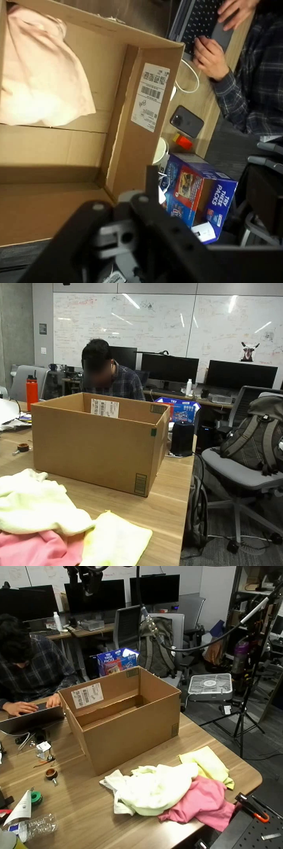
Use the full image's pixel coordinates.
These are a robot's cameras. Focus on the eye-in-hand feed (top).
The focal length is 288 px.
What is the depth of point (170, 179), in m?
1.010
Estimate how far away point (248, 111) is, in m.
1.127
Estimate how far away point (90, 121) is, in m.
0.872
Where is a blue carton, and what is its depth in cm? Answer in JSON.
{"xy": [222, 196], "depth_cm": 103.1}
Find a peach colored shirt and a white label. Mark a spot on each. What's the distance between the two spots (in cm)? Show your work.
Peach colored shirt: at (41, 78), depth ~ 69.5 cm
White label: at (150, 97), depth ~ 71.6 cm
Difference in the image plane ~ 26.6 cm
Depth difference = 71.6 - 69.5 = 2.1 cm
Total distance = sqrt(difference in the image plane**2 + depth difference**2) = sqrt(26.6**2 + 2.1**2) = 26.7 cm
